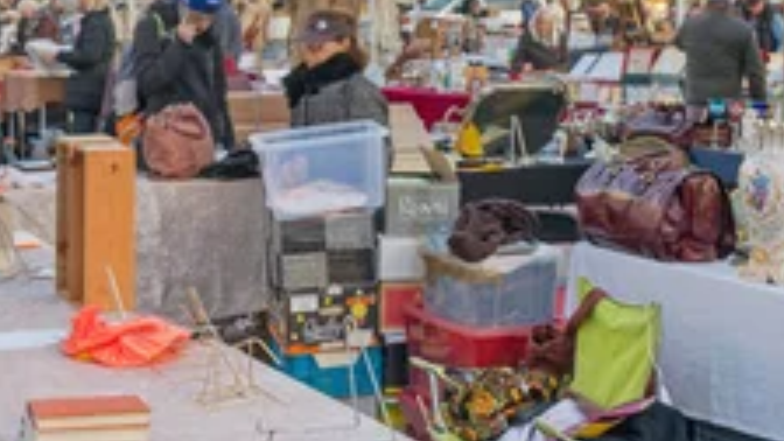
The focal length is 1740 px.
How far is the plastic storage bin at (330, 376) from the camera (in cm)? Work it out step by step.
Edges: (277, 367), (384, 359)
Physical span ≈ 35.2 cm
Span in pixels = √((384 - 277)² + (367 - 359)²) = 107 px
Distance = focal length · physical span / span in pixels = 1740 · 35.2 / 107 = 572.4 cm
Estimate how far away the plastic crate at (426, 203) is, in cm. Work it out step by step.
Edges: (383, 208), (459, 208)
Physical span ≈ 25.4 cm
Span in pixels = 459 - 383 = 76 px
Distance = focal length · physical span / span in pixels = 1740 · 25.4 / 76 = 581.5 cm
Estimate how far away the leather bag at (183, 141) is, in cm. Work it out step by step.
Edges: (140, 146), (216, 146)
Physical span ≈ 28.1 cm
Span in pixels = 216 - 140 = 76 px
Distance = focal length · physical span / span in pixels = 1740 · 28.1 / 76 = 643.3 cm
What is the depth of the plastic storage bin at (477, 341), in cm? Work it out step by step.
Edges: (406, 332), (529, 352)
Physical span ≈ 38.1 cm
Span in pixels = √((529 - 406)² + (352 - 332)²) = 125 px
Distance = focal length · physical span / span in pixels = 1740 · 38.1 / 125 = 530.4 cm
